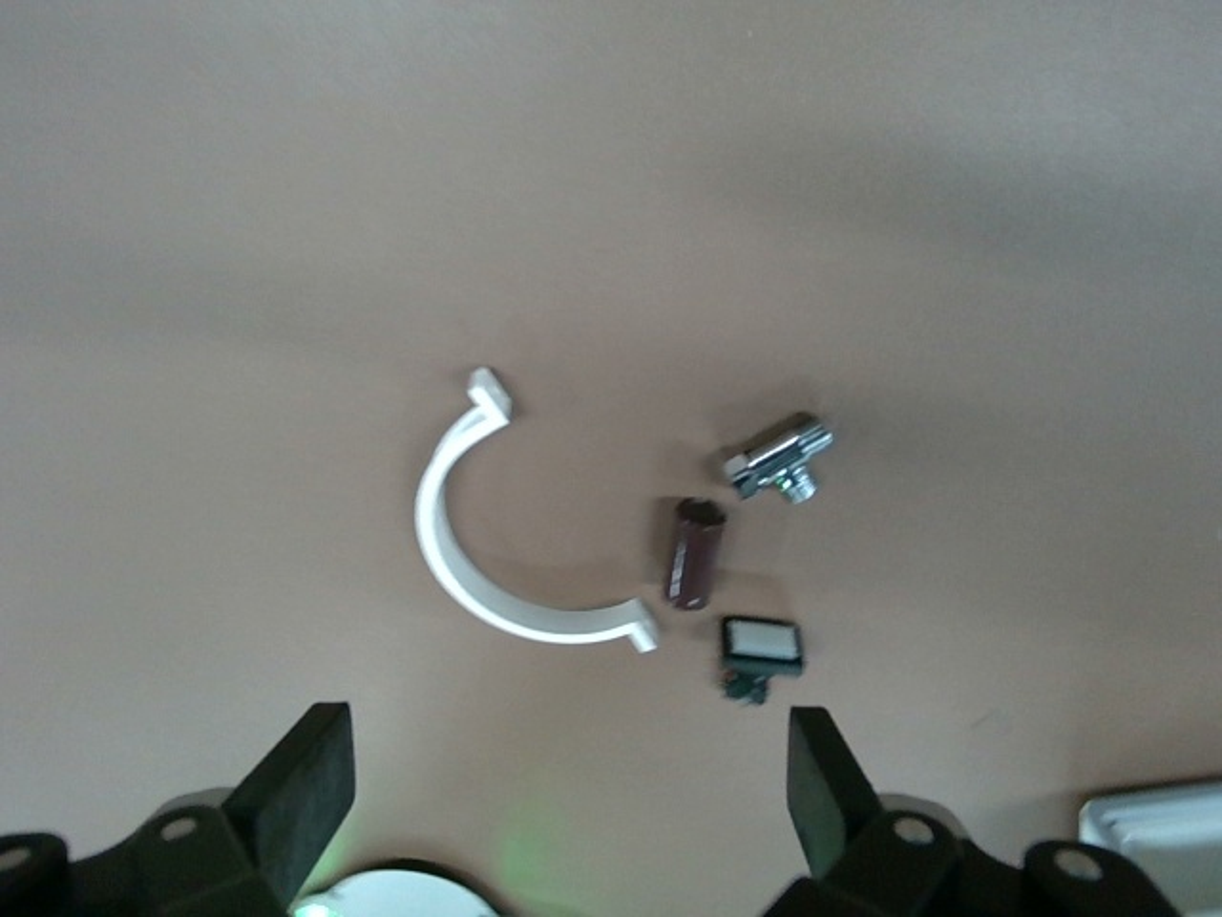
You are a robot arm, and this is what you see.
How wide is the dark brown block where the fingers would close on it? 1.1 inches
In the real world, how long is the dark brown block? 2.6 inches
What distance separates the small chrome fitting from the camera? 15.7 inches
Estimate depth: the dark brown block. 16.5 inches
